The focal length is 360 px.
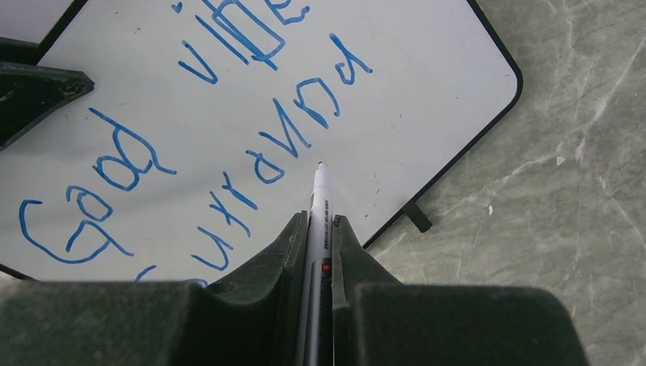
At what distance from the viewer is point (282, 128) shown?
0.314 m

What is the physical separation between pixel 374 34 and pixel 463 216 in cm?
18.7

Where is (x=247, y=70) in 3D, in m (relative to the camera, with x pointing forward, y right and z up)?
(0.297, -0.063, 0.095)

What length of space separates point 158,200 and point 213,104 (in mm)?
96

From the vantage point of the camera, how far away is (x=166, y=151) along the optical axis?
302 millimetres

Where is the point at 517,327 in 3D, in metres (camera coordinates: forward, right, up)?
(0.032, 0.018, -0.013)

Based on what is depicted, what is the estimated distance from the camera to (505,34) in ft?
1.192

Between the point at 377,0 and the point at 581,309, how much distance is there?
0.303 m

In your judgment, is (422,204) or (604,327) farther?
(422,204)

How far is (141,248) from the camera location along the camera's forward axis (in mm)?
321

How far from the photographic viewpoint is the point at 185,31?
0.902 feet

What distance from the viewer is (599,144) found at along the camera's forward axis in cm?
29.7

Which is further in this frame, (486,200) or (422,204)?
(422,204)

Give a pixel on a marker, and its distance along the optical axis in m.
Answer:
[319,199], 0.153 m

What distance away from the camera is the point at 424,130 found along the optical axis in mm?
314

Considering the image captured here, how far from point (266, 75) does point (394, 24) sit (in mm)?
121

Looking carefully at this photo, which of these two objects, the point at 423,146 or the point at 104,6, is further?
the point at 423,146

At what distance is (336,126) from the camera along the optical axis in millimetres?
316
